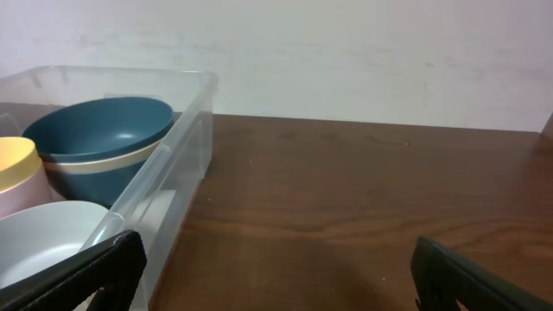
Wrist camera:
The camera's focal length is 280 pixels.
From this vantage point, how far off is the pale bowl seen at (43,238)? 10.1 in.
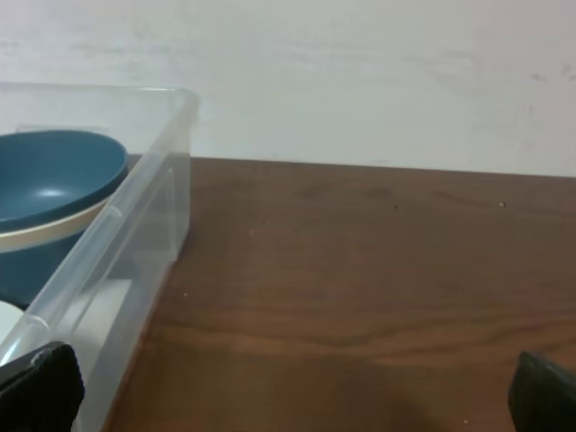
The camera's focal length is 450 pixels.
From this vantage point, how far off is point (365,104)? 22.9 in.
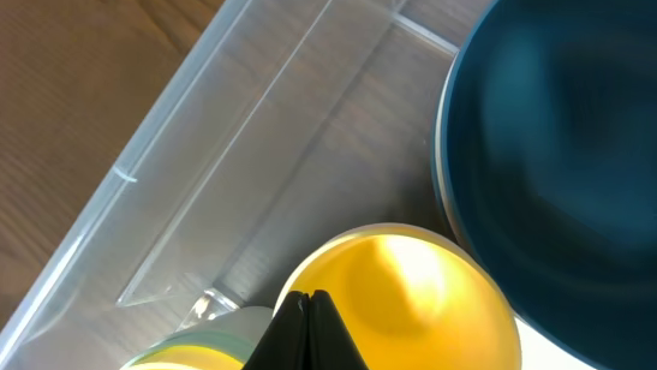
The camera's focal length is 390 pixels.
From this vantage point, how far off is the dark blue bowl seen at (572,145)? 8.1 in.
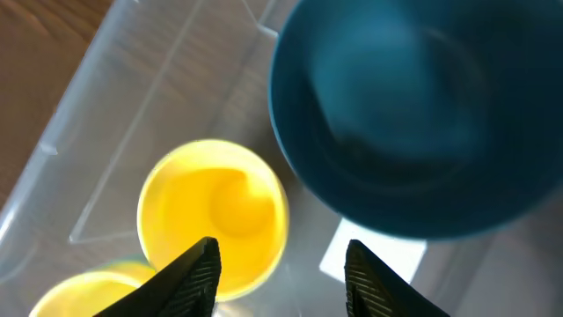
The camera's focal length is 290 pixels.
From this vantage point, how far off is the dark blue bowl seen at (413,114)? 8.6 in.
